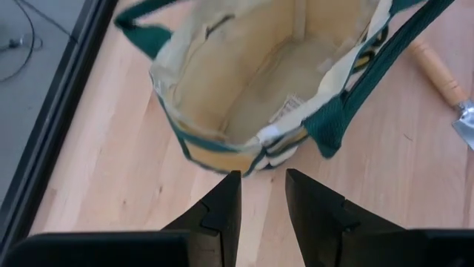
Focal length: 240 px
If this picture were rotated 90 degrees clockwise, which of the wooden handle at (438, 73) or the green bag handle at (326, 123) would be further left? the green bag handle
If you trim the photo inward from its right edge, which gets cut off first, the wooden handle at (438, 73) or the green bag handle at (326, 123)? the wooden handle
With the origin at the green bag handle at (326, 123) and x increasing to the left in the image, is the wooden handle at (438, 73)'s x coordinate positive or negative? negative
